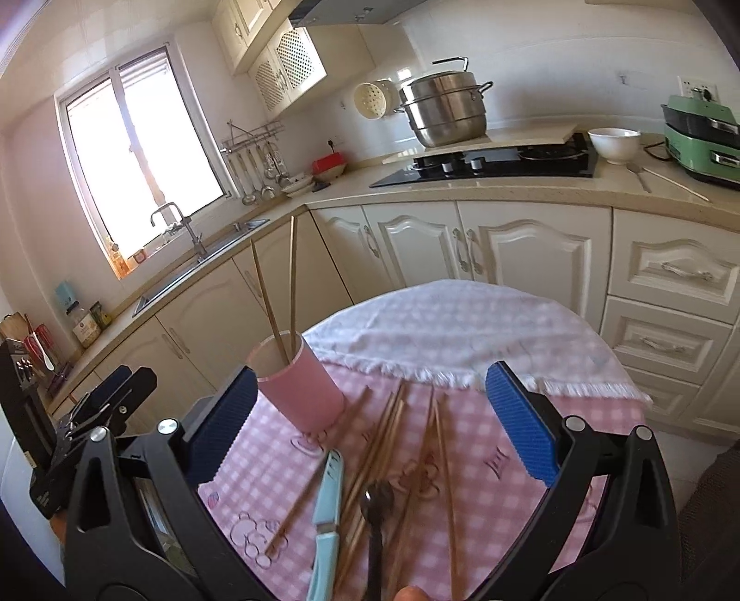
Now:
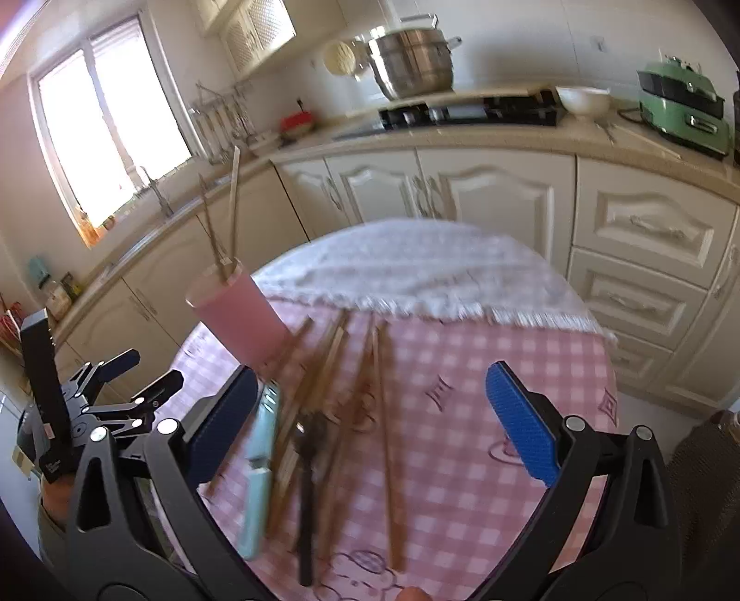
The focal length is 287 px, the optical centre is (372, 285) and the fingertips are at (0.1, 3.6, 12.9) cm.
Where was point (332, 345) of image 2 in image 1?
[393, 417]
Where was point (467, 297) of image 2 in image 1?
[520, 369]
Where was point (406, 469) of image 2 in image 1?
[467, 530]
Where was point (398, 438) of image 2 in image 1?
[460, 503]
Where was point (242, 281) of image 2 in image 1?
[303, 356]
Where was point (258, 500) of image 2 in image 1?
[327, 561]
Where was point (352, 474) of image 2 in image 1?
[418, 536]
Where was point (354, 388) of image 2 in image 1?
[418, 459]
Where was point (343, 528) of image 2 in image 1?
[409, 581]
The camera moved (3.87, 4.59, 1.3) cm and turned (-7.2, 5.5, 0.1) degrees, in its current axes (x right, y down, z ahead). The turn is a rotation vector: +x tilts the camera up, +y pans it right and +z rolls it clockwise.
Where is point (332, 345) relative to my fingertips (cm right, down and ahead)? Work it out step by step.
Same point in image 1: (393, 417)
Lens distortion: too large to triangulate
Estimated depth: about 30.9 cm
Right of the camera: about -4.5 cm
Down from the camera: about 6.7 cm
Offset = (right, down, depth) - fingertips = (-4.5, 6.7, 30.9) - (0.1, 3.6, 12.9) = (-4.6, 3.1, 18.0) cm
If I closed now, would that point be between the fingertips? no
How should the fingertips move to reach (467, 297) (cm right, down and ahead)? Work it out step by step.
Same point in image 1: (520, 369)
Lens distortion: too large to triangulate
Estimated depth: about 30.2 cm
Right of the camera: about 10.4 cm
Down from the camera: about 1.4 cm
Offset = (right, down, depth) - fingertips = (10.4, 1.4, 30.2) - (0.1, 3.6, 12.9) = (10.3, -2.2, 17.3) cm
If I closed now, would that point be between the fingertips? no
